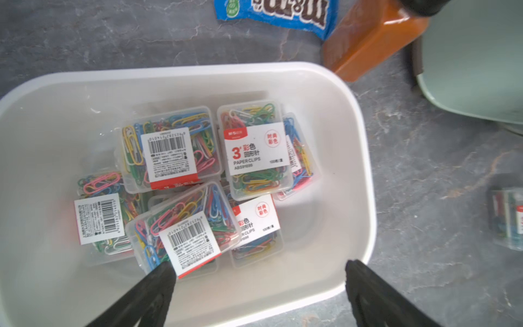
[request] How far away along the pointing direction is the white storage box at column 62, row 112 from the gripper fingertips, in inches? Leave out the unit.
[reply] 2.4
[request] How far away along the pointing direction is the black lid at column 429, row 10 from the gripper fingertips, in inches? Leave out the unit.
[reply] 3.5
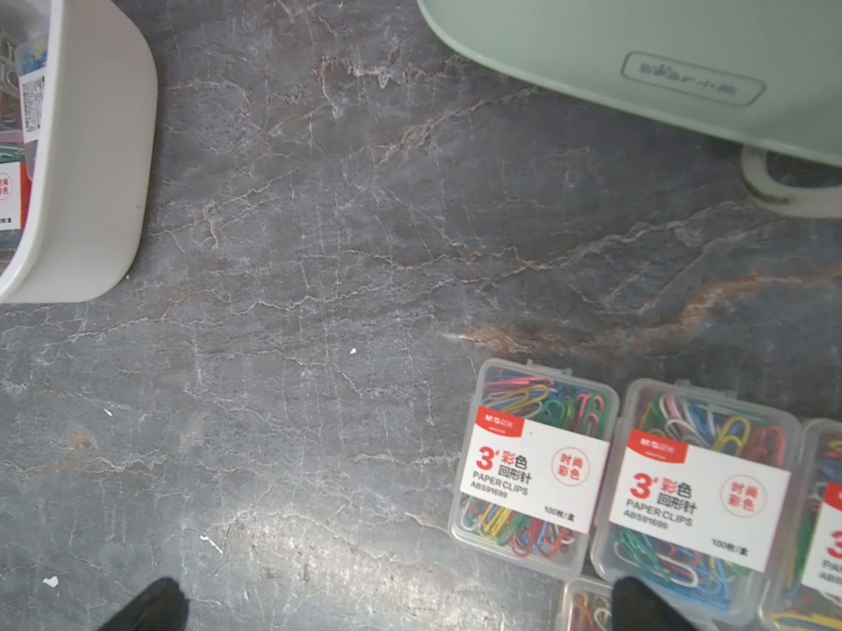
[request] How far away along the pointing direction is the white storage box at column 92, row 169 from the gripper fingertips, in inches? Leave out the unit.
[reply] 5.5
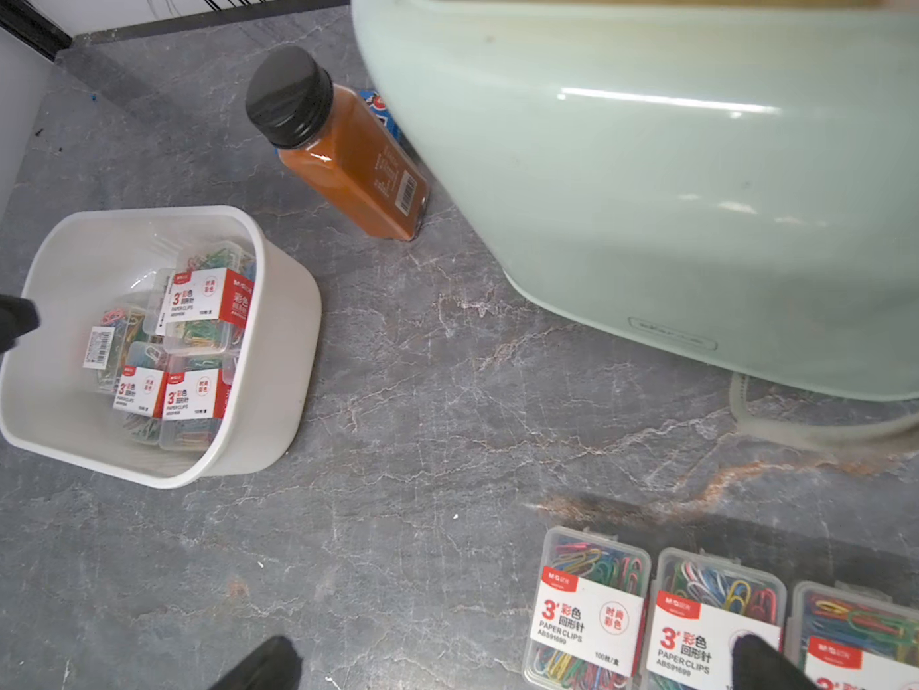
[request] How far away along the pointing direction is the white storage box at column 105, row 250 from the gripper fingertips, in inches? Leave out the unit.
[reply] 11.6
